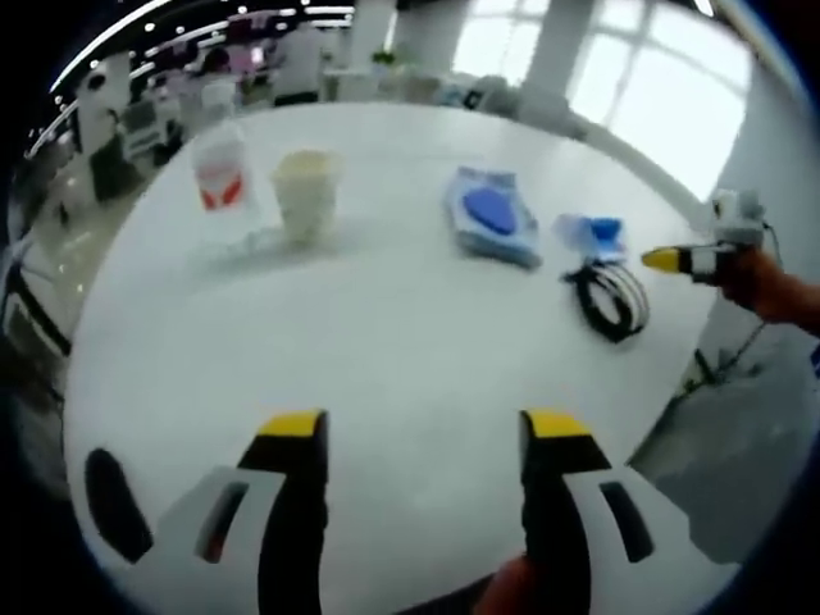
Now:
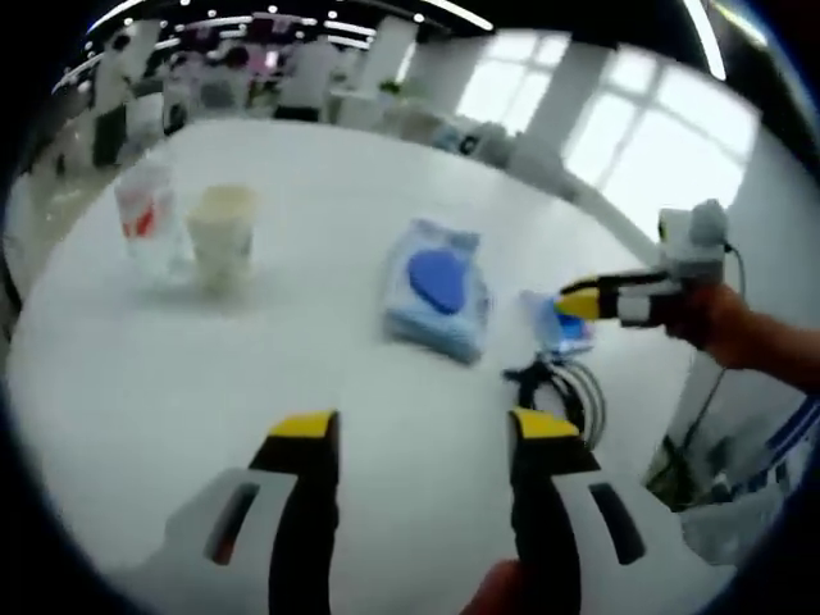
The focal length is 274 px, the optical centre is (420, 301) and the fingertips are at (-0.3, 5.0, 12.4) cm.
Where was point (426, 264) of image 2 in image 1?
[477, 199]
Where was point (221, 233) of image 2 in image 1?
[312, 188]
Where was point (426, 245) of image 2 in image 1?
[472, 185]
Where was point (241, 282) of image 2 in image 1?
[325, 236]
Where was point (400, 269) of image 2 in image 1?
[458, 204]
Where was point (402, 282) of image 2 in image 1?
[464, 213]
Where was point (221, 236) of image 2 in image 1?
[312, 191]
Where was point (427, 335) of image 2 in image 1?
[497, 248]
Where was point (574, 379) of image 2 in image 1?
[616, 277]
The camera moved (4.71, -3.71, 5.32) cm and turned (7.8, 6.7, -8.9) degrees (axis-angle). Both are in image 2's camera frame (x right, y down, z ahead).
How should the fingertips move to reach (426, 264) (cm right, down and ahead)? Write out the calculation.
Same point in image 1: (477, 199)
Lens distortion: too large to triangulate
Depth ≈ 32.2 cm
Right of the camera = (x − centre x) × depth ÷ focal length = (426 − 420) × 32.2 ÷ 274 = 0.7 cm
Down from the camera = (y − centre y) × depth ÷ focal length = (264 − 301) × 32.2 ÷ 274 = -4.3 cm
Offset = (right, down, depth) − fingertips = (0.7, -4.3, 32.2) − (-0.3, 5.0, 12.4) = (1.0, -9.3, 19.8) cm
Between the fingers? no
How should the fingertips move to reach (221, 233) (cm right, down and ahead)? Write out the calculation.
Same point in image 1: (312, 188)
Lens distortion: too large to triangulate
Depth ≈ 16.2 cm
Right of the camera ≈ -15.1 cm
Down from the camera ≈ -5.1 cm
Offset = (right, down, depth) − fingertips = (-15.1, -5.1, 16.2) − (-0.3, 5.0, 12.4) = (-14.8, -10.1, 3.8) cm
Between the fingers? no
